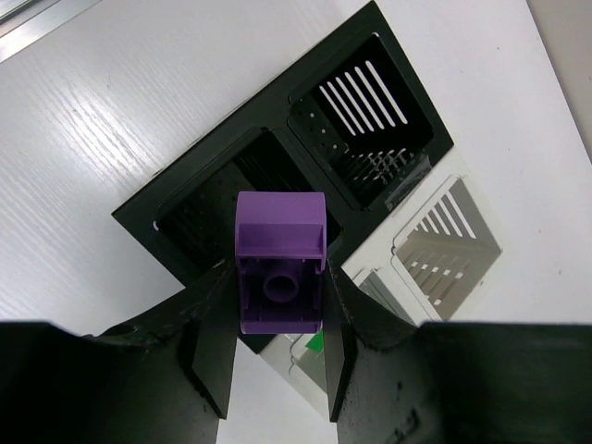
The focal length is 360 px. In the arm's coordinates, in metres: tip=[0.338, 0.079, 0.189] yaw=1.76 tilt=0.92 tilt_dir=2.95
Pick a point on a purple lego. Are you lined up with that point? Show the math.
Purple lego: pixel (280, 228)
Going straight down, the gripper lands at: (281, 265)
Gap right in the image ≈ -0.008 m
Gap up in the image ≈ 0.017 m
Image right, in the arm's axes = (cos(yaw), sin(yaw)) = (cos(1.76), sin(1.76)) = (-0.188, 0.982)
Image up, in the arm's axes = (-sin(yaw), cos(yaw)) = (-0.982, -0.188)
Move = gap right × image right + gap up × image up = -0.008 × (-0.188, 0.982) + 0.017 × (-0.982, -0.188) = (-0.015, -0.011) m
New position = tip + move = (0.338, 0.079) + (-0.015, -0.011) = (0.323, 0.068) m
Length of the move = √((-0.015)² + (-0.011)²) = 0.019 m
Lined up (within 0.02 m)? 0.019 < 0.02, so yes
